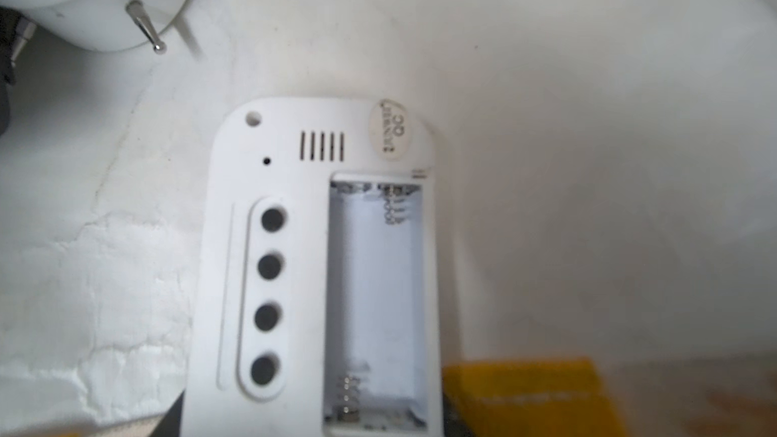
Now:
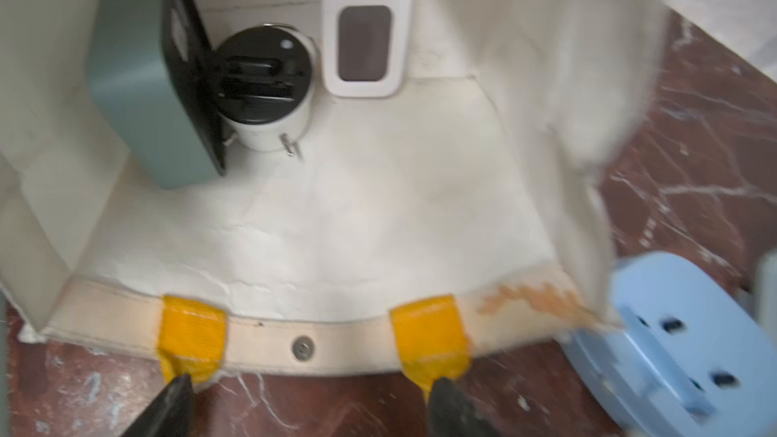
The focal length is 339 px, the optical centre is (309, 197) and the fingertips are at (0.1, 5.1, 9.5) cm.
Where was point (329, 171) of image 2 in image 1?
[257, 65]
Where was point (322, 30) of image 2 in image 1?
out of view
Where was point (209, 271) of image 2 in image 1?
[26, 359]
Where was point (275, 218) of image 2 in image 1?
[162, 191]
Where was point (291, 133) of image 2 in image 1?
out of view
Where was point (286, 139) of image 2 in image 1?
[143, 12]
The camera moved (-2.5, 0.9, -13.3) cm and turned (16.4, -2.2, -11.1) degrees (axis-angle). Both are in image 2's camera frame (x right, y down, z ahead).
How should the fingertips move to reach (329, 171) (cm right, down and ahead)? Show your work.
Match in image 1: (257, 65)
Lens distortion: small
With the camera's turn undone = (257, 65) rotated by (-16.4, 2.2, 11.1) degrees = (289, 162)
Disparity in x = 289 - 329 = -40 px
Pixels from centre = 289 - 309 = -20 px
Depth = (focal length * move right - pixels from centre * move ahead) / disparity = (339 * (-2.5) - (-20) * (-13.3)) / (-40) = (-847.5 - 266) / (-40) = -1113.5 / (-40) = 27.8 cm
Right of the camera = (x - centre x) * depth / focal length = (329 - 309) * 27.8 / 339 = 1.6 cm
Down from the camera = (y - centre y) * depth / focal length = (171 - 197) * 27.8 / 339 = -2.1 cm
From the fingertips = (right, down, depth) - fingertips = (1.6, -2.1, 27.8) - (0.1, 5.1, 9.5) = (1.5, -7.2, 18.3) cm
Between the fingers? no
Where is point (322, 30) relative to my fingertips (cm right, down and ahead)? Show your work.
Match in image 1: out of view, so can't triangulate
Estimated depth: about 26.2 cm
Right of the camera: about 1.0 cm
Down from the camera: about -12.0 cm
From the fingertips = (right, down, depth) - fingertips = (1.0, -12.0, 26.2) - (0.1, 5.1, 9.5) = (0.9, -17.1, 16.7) cm
Between the fingers? no
